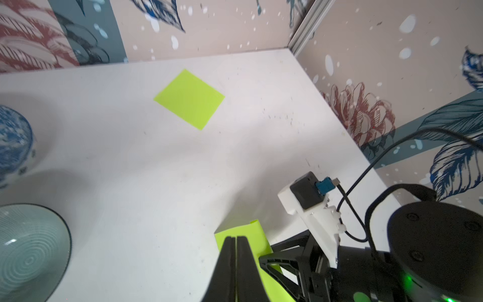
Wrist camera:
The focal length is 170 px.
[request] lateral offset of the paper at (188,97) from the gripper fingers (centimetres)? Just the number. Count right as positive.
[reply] -11.4
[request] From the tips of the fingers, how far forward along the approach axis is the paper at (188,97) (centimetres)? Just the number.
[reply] 33.5
